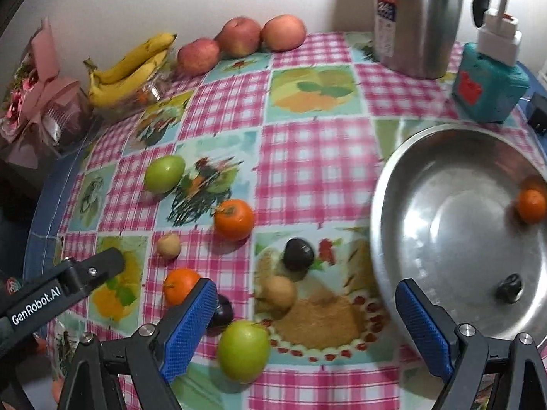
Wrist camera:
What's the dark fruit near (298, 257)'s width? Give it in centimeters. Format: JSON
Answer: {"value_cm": 2.4}
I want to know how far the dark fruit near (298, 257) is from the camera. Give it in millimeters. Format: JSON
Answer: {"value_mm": 179}
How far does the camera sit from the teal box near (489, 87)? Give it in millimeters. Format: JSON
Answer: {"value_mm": 177}
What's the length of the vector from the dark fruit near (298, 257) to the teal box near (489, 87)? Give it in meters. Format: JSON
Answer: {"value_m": 0.278}
